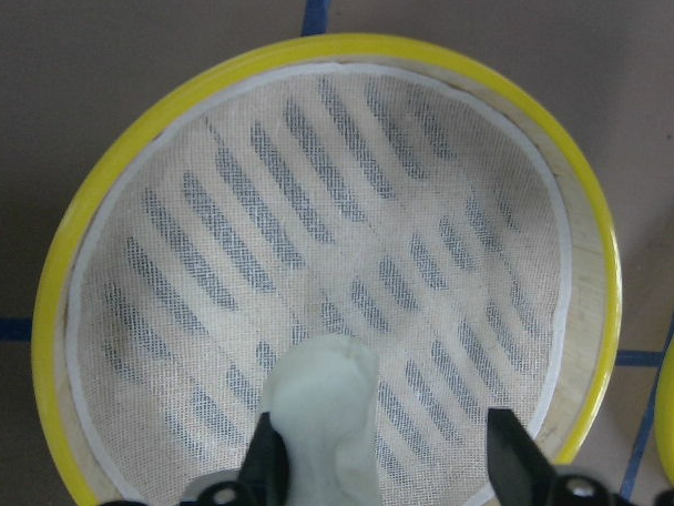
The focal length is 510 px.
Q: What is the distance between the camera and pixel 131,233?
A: approximately 18.6 cm
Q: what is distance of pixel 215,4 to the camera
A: approximately 20.4 cm
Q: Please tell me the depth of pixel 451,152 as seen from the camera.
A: approximately 21.3 cm
